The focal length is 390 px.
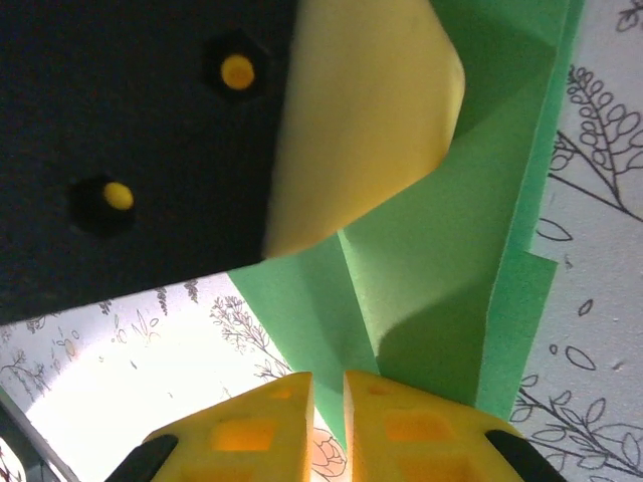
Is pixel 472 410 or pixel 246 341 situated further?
pixel 246 341

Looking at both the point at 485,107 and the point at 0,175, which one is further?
the point at 485,107

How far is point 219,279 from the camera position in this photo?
0.118m

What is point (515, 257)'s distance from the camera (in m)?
0.069

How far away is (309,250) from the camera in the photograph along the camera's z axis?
0.292 ft

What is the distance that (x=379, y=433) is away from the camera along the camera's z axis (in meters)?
0.063

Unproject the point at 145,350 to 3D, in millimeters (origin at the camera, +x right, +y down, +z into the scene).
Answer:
(-70, 43, 153)

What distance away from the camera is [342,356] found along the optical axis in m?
0.093

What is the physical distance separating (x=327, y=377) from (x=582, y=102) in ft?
0.257

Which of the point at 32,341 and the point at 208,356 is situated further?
the point at 32,341

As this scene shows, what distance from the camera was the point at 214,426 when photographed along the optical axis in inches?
2.61

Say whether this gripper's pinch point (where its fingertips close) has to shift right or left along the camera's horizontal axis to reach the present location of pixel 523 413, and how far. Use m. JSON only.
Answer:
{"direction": "right", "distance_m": 0.038}

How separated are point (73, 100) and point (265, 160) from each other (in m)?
0.017

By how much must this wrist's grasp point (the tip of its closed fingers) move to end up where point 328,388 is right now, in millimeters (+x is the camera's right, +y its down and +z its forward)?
(0, 2, 7)

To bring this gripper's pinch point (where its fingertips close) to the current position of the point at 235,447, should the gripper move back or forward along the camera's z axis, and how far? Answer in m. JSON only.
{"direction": "back", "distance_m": 0.026}

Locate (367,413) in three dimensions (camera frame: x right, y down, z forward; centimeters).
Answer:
(0.8, 3.1, 6.9)

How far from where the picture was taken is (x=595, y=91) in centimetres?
5.9

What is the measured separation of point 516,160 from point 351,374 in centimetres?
5.5

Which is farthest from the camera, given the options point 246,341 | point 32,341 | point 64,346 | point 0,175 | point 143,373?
point 32,341

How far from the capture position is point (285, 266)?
0.309ft

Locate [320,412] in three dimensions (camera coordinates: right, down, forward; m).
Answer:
(-0.001, 0.046, 0.105)

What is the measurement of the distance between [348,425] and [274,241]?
5.9cm

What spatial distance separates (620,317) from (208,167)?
0.069m

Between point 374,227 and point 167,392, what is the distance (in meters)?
0.119

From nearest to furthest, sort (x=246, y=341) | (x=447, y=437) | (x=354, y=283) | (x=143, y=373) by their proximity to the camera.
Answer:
(x=447, y=437), (x=354, y=283), (x=246, y=341), (x=143, y=373)

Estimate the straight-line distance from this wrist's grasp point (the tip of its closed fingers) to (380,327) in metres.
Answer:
0.022

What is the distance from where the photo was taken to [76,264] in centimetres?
3.7
